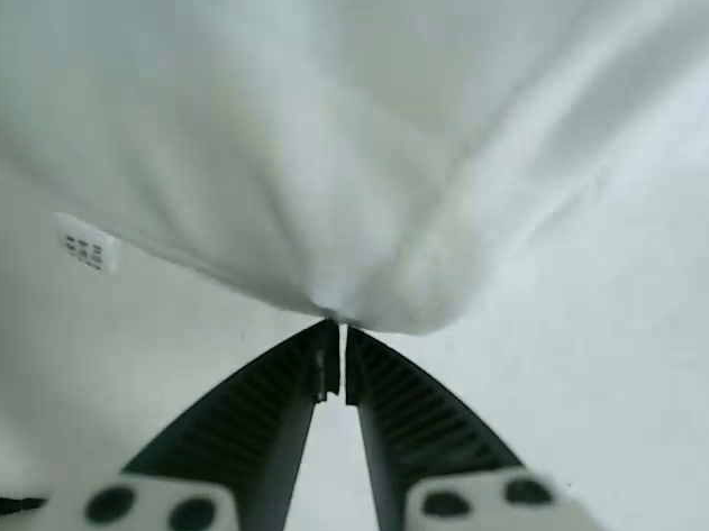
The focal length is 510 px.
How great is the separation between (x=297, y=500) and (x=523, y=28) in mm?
168

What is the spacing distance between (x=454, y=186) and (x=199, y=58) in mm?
63

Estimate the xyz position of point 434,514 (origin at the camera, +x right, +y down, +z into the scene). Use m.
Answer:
(0.011, 0.036, 0.072)

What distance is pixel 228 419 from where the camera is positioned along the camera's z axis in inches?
3.76

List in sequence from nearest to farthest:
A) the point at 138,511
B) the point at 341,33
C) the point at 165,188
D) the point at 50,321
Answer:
the point at 138,511 < the point at 341,33 < the point at 165,188 < the point at 50,321

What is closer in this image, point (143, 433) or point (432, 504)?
point (432, 504)

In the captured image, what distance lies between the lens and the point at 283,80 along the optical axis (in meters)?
0.11

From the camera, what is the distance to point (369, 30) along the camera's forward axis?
10.2 centimetres

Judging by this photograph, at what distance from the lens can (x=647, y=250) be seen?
11.9 cm

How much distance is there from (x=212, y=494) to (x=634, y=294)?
107mm

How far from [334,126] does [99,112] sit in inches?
2.17

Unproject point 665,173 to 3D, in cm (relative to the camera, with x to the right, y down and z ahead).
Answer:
(6.7, -2.0, 10.9)

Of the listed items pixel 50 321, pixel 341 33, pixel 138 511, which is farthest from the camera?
pixel 50 321

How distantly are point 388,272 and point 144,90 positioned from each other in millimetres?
71

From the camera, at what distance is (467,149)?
0.368ft

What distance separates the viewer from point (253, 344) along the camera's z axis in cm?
15.1

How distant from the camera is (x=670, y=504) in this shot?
0.16 meters

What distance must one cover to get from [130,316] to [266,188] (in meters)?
0.06

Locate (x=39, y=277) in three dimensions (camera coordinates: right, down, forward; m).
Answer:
(-0.090, 0.004, 0.148)

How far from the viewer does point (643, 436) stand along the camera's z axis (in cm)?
14.9

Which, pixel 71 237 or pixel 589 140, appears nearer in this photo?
pixel 589 140

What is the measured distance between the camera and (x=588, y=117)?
0.345 ft

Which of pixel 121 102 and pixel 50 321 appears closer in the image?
pixel 121 102
